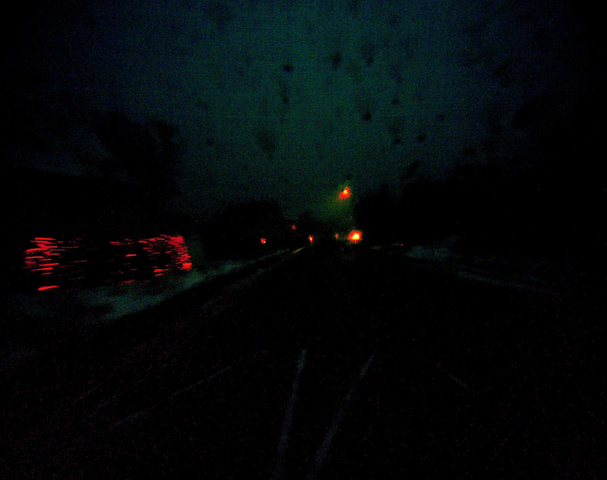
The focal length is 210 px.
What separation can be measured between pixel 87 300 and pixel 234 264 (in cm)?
1084

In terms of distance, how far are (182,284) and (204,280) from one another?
96cm

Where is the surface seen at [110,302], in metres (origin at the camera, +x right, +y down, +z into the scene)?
(-4.98, 1.55, 5.46)

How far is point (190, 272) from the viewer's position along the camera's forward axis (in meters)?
10.2

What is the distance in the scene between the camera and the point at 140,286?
7190mm

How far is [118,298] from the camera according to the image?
569 cm

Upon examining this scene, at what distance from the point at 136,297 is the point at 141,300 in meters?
0.38

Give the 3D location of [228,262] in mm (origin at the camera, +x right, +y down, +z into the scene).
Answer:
(-6253, 1659, 17451)

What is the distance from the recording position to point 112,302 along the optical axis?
5498mm

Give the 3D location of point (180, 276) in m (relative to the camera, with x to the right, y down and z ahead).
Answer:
(-4.72, 1.30, 8.14)

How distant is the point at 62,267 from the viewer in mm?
5885

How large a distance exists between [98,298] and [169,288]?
1.83 m

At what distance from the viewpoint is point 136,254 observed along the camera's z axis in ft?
26.8

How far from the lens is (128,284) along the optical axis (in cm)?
785

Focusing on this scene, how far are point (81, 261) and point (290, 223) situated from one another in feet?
186

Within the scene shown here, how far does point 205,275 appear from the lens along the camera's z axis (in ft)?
31.1

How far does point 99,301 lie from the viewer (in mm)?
5535

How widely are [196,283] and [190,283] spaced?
23 cm
